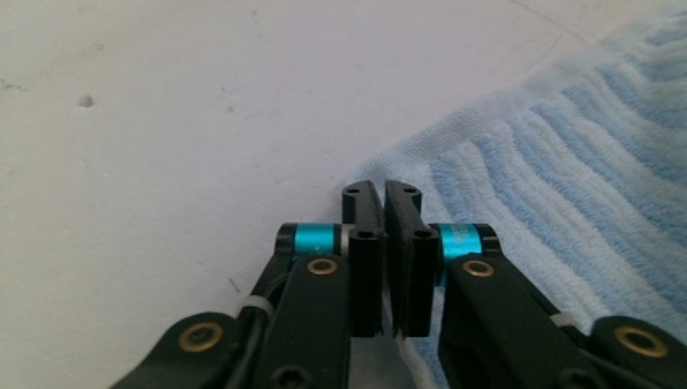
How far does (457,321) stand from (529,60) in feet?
0.455

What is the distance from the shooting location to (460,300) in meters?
0.065

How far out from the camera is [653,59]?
0.500 ft

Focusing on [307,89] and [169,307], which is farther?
[307,89]

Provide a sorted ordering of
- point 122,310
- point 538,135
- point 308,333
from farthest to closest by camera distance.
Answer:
1. point 538,135
2. point 122,310
3. point 308,333

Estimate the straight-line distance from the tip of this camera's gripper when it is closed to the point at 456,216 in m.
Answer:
0.026

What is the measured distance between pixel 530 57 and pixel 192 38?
15.5 centimetres

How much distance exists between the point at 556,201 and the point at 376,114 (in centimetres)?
7.1

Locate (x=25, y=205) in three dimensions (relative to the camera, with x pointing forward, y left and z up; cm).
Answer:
(11.8, 10.8, -0.4)

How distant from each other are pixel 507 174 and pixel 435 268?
52mm

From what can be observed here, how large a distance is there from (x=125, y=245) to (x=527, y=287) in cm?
11.4

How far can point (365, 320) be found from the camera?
7.9 centimetres

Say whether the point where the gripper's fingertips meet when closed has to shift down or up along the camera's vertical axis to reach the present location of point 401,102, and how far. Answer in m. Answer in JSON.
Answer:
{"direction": "up", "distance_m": 0.045}

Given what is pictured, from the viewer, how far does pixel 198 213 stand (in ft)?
0.386

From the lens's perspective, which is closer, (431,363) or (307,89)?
(431,363)

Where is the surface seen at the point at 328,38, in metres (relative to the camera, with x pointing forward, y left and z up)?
(0.163, 0.007, 0.073)

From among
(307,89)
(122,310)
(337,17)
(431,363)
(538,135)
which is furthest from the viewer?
(337,17)

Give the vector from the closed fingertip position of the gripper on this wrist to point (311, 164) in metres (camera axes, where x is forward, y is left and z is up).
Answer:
(0.015, 0.021, 0.018)

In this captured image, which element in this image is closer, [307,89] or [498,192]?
[498,192]

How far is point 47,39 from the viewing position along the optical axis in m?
0.160

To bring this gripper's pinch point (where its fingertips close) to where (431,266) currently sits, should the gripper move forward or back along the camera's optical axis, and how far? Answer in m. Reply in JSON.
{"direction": "back", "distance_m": 0.038}

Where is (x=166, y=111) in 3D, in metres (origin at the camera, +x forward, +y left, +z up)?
(0.140, 0.071, 0.033)

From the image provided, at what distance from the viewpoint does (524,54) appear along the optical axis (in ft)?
0.525

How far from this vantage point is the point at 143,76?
0.149 meters

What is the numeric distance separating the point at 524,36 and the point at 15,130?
0.722ft

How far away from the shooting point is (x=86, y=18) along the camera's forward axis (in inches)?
6.59

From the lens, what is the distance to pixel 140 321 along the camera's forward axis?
0.329ft
